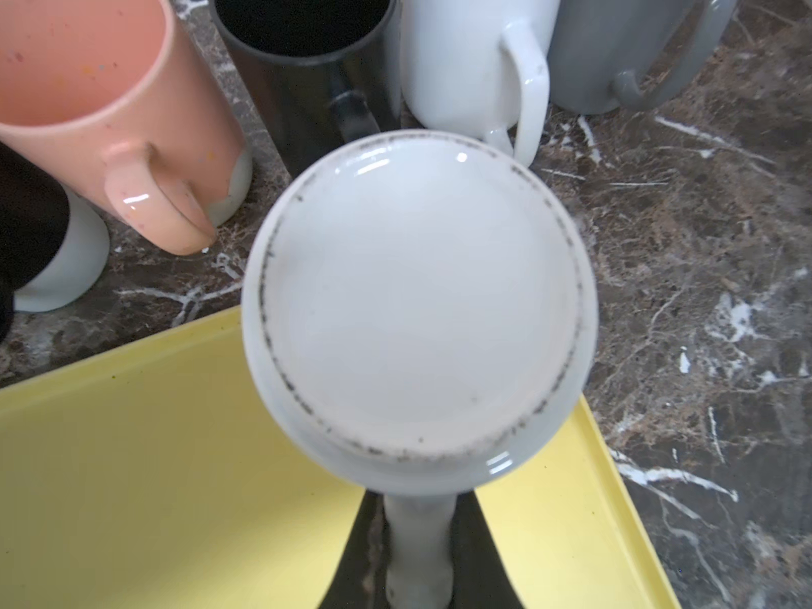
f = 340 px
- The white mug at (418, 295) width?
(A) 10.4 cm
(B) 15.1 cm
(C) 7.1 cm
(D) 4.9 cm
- (C) 7.1 cm
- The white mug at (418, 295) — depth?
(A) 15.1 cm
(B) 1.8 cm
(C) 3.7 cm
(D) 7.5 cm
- (D) 7.5 cm
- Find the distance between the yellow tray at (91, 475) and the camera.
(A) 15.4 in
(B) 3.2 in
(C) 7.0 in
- (C) 7.0 in
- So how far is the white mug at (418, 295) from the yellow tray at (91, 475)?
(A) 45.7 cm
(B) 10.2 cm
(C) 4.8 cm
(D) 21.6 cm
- (D) 21.6 cm
